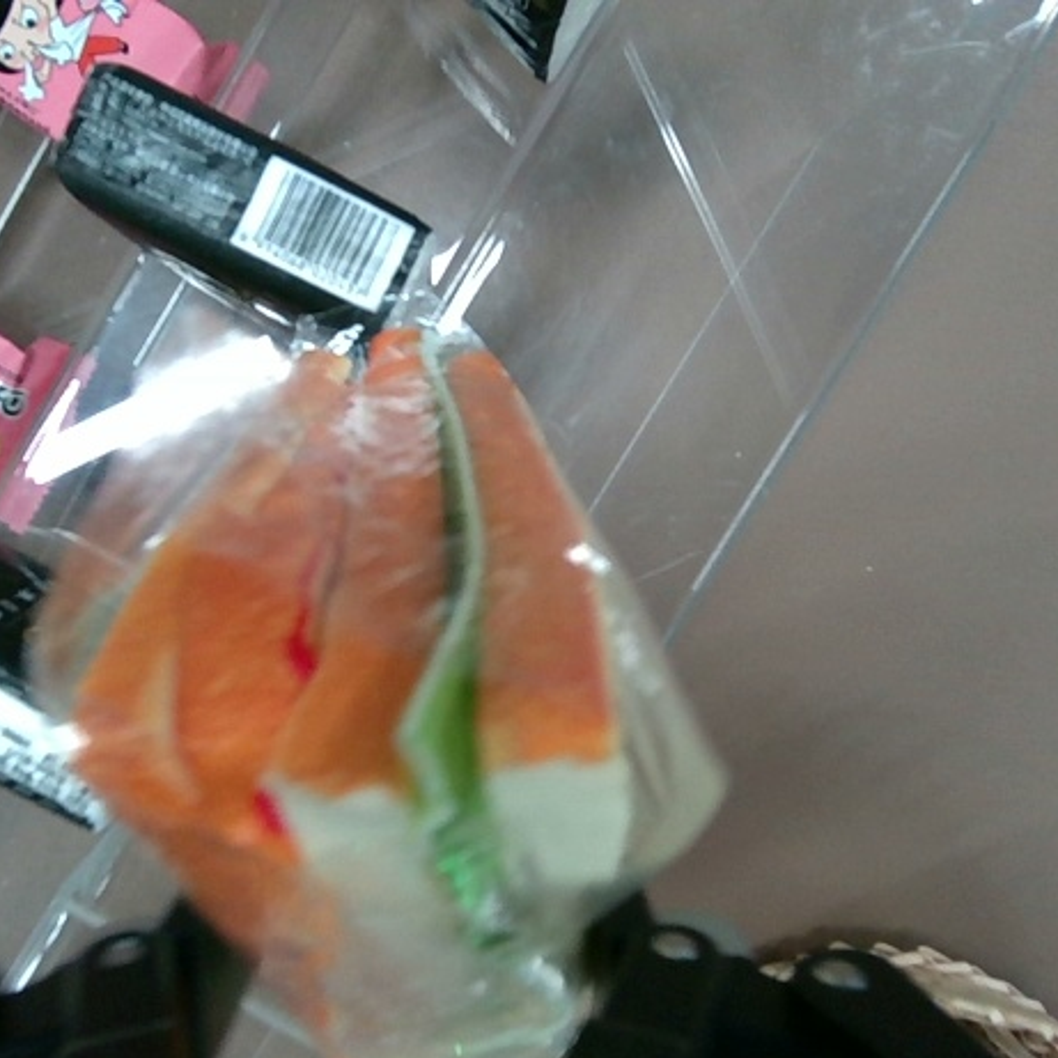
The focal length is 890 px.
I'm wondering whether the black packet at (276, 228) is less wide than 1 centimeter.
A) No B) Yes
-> A
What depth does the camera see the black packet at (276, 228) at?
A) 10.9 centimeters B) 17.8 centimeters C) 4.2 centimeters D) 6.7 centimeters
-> B
